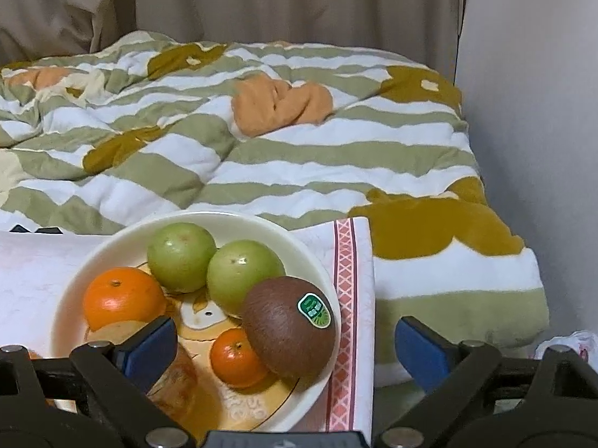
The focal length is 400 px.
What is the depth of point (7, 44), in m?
1.164
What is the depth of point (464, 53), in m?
1.057
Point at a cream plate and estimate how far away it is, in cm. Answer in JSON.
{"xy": [126, 247], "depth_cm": 30.6}
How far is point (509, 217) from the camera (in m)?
0.848
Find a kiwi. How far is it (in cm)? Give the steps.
Pixel: (288, 319)
Endpoints: (269, 279), (313, 376)
Apparent size = sqrt((313 - 269)**2 + (376 - 279)**2) = 107 px
Real size ~ 6.1 cm
Distance from the camera = focal length * real size / apparent size = 400 * 6.1 / 107 = 22.8 cm
